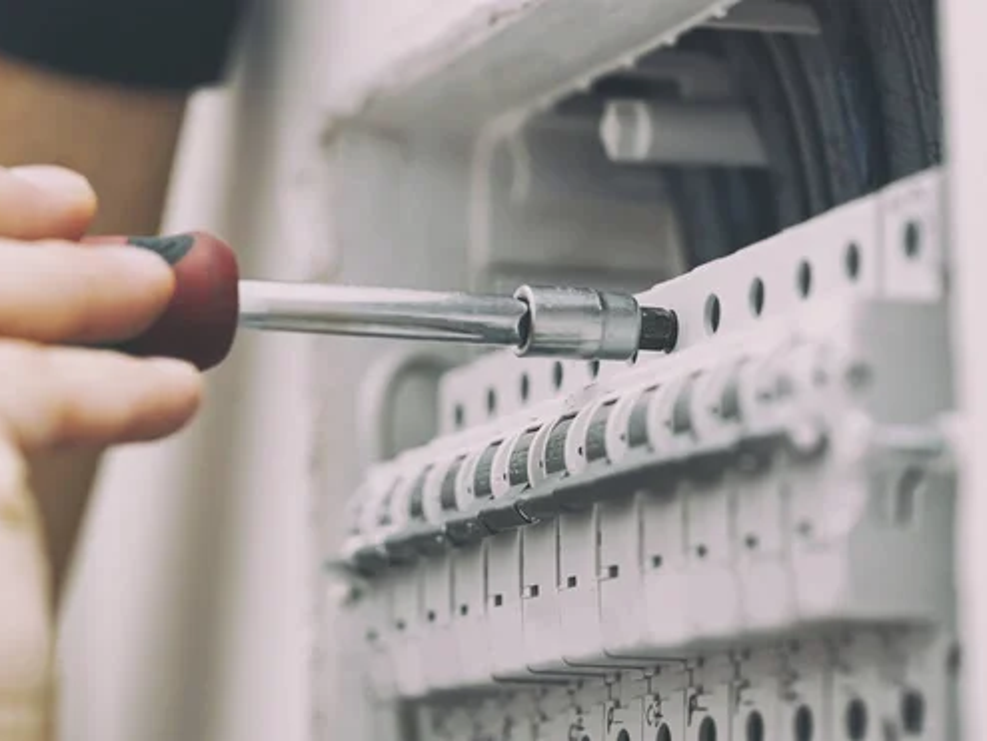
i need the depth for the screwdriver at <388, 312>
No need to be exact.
Its depth is about 58 centimeters.
